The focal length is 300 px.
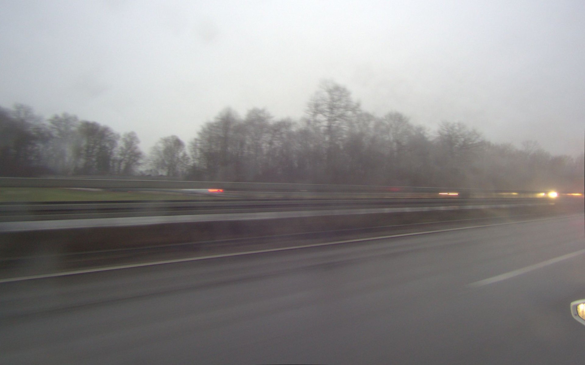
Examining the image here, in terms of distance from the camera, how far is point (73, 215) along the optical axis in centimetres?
629

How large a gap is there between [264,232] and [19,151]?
212 inches

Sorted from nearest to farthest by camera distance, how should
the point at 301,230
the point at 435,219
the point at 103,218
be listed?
the point at 103,218 → the point at 301,230 → the point at 435,219

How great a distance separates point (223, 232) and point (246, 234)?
588mm

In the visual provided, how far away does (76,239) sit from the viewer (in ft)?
19.8

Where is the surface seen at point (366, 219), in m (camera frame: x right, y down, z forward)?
(2.49, 1.15, 10.34)

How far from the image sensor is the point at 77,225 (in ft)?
22.9

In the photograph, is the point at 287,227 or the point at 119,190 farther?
the point at 287,227

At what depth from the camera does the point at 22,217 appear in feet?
19.2

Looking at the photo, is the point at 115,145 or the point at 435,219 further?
the point at 435,219

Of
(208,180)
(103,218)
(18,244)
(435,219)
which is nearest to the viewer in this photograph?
(18,244)

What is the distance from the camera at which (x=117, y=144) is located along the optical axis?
6.82 m

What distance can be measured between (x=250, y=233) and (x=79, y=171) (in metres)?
4.00

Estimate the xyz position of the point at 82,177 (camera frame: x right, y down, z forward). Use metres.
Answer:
(-4.62, -0.15, 6.54)

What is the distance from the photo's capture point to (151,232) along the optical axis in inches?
277

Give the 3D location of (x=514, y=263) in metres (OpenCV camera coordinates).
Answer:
(4.26, 1.46, 5.81)

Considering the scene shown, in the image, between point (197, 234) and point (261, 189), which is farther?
point (261, 189)

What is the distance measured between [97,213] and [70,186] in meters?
0.77

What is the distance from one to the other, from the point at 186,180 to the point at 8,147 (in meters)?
3.43

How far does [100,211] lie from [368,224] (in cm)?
748

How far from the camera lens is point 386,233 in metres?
8.99

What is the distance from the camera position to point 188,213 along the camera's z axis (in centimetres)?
778

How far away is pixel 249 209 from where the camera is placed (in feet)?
28.0
